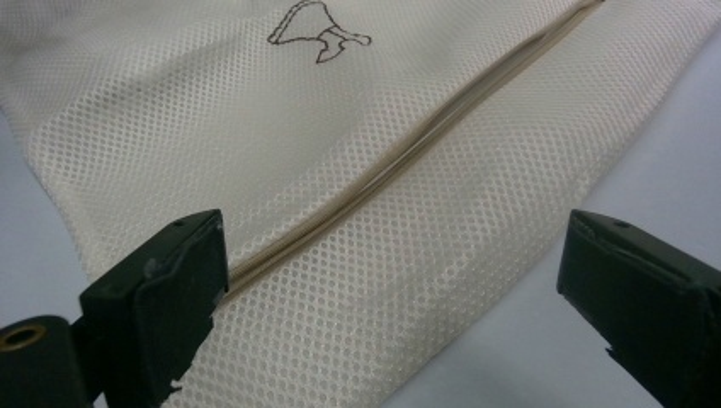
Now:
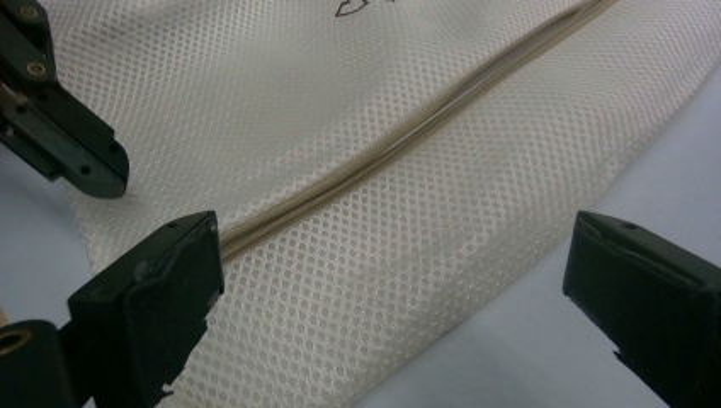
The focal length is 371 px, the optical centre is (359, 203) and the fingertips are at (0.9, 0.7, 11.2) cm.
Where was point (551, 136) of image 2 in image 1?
[522, 158]
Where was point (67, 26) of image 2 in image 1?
[73, 97]
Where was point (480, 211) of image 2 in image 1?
[459, 236]
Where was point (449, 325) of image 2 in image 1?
[437, 349]
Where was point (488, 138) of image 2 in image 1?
[463, 165]
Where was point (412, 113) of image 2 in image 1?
[390, 148]
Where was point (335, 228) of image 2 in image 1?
[324, 264]
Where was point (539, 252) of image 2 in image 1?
[520, 270]
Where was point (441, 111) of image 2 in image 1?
[417, 143]
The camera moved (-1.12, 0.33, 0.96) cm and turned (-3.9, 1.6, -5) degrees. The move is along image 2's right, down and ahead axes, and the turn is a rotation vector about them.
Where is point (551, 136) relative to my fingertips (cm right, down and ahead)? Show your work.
Match in image 1: (522, 158)
Lens distortion: small
Without the rotation = (522, 158) rotated by (3.9, -1.6, 5) degrees = (516, 147)
Shift in x = 516 - 551 = -35 px
Pixels from centre = 516 - 359 = 157 px
Depth = (focal length × move right - pixels from centre × move ahead) / shift = (371 × (-1.12) - 157 × 0.96) / (-35) = (-415.52 - 150.72) / (-35) = -566.24 / (-35) = 16.2 cm
Right of the camera = (x - centre x) × depth / focal length = (551 - 359) × 16.2 / 371 = 8.4 cm
Down from the camera = (y - centre y) × depth / focal length = (136 - 203) × 16.2 / 371 = -2.9 cm
From the fingertips = (right, down, depth) - fingertips = (8.4, -2.9, 16.2) - (0.9, 0.7, 11.2) = (7.5, -3.6, 5.0) cm
Would the fingertips close on that exact spot? no
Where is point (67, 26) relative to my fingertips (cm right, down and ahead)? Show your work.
Match in image 1: (73, 97)
Lens distortion: small
Without the rotation = (73, 97) rotated by (3.9, -1.6, 5) degrees = (61, 40)
Shift in y = 40 - 26 = 14 px
Pixels from centre = 40 - 203 = -163 px
Depth = (focal length × move down - pixels from centre × move ahead) / shift = (371 × 0.33 - (-163) × 0.96) / 14 = (122.43 - (-156.48)) / 14 = 278.91 / 14 = 19.9 cm
Right of the camera ≈ -15.9 cm
Down from the camera ≈ -9.6 cm
From the fingertips = (right, down, depth) - fingertips = (-15.9, -9.6, 19.9) - (0.9, 0.7, 11.2) = (-16.8, -10.3, 8.7) cm
Would the fingertips close on that exact spot? no
